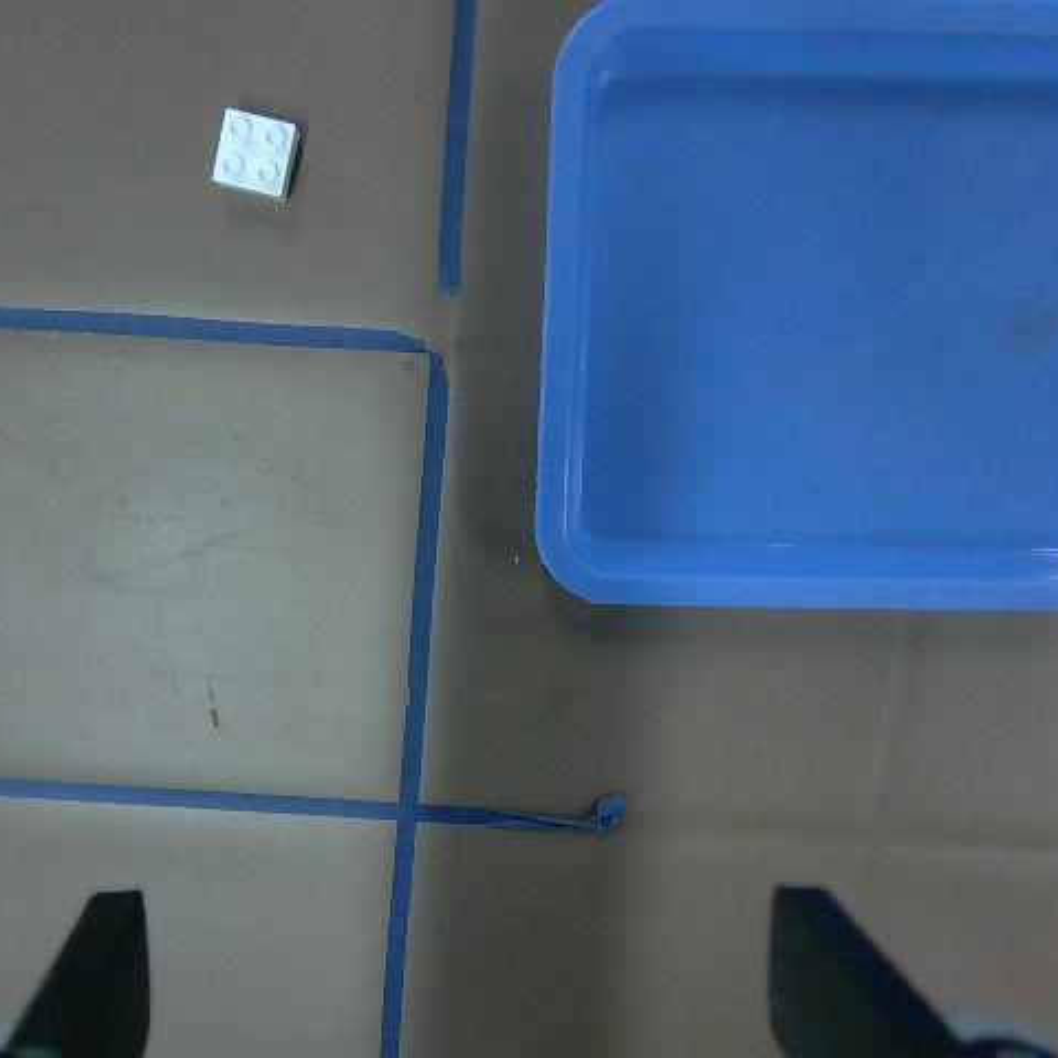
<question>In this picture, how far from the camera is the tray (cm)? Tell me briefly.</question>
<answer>48 centimeters, roughly.</answer>
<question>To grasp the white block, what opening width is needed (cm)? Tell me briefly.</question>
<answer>The white block: about 3 centimeters.</answer>
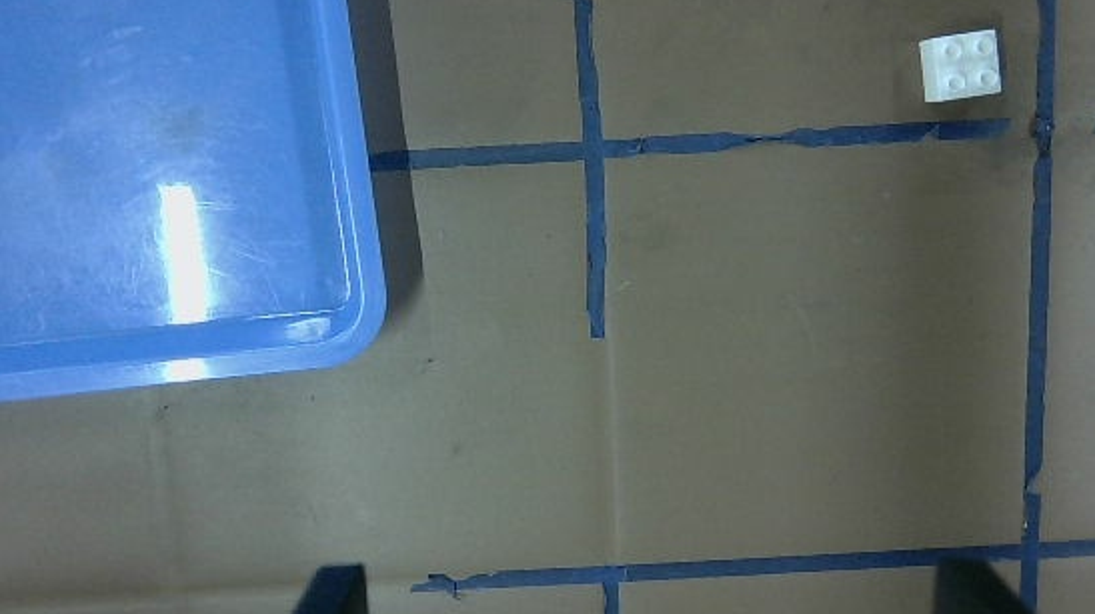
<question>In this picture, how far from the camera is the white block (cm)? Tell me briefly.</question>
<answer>46 centimeters, roughly.</answer>
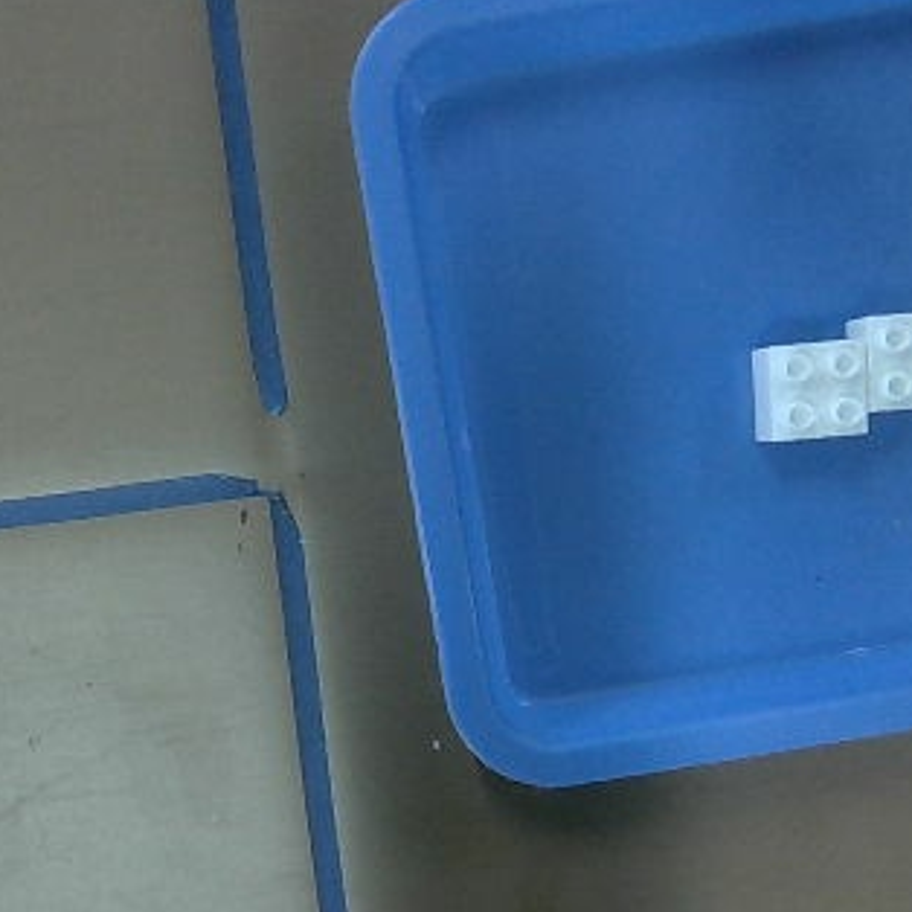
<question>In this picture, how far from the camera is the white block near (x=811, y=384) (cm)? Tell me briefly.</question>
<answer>45 centimeters, roughly.</answer>
